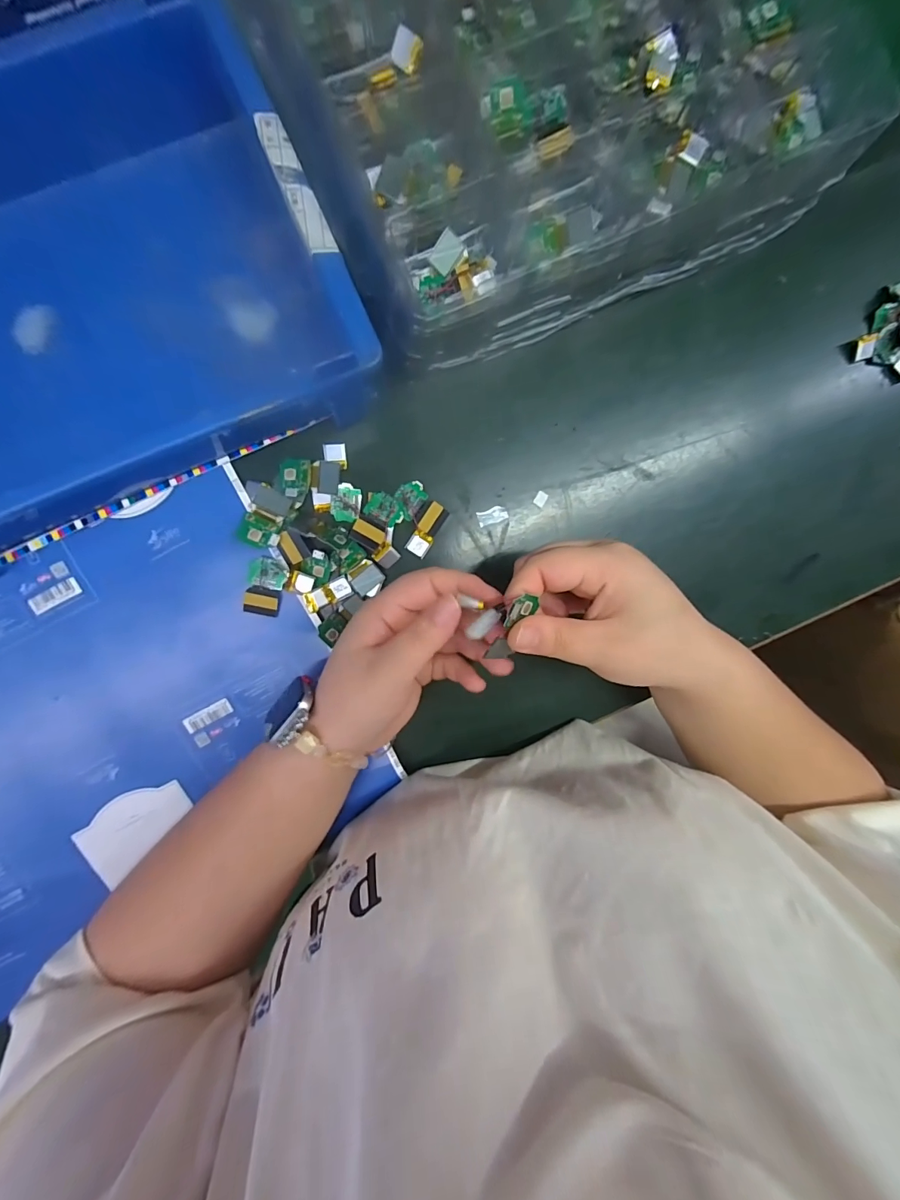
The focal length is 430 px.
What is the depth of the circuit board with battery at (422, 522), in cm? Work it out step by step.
Edges: (410, 482), (424, 558)
Actual span: about 5.4 cm
Span in pixels = sqrt((424 - 410)^2 + (558 - 482)^2) = 77 px
Distance from the camera = focal length * actual span / span in pixels = 430 * 5.4 / 77 = 30.2 cm
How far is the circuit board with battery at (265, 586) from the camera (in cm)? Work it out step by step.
Edges: (272, 556), (259, 614)
Actual span: about 3.9 cm
Span in pixels = sqrt((272 - 259)^2 + (614 - 556)^2) = 59 px
Distance from the camera = focal length * actual span / span in pixels = 430 * 3.9 / 59 = 28.4 cm
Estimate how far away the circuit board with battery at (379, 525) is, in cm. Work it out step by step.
Edges: (381, 491), (381, 567)
Actual span: about 5.2 cm
Span in pixels = 567 - 491 = 76 px
Distance from the camera = focal length * actual span / span in pixels = 430 * 5.2 / 76 = 29.4 cm
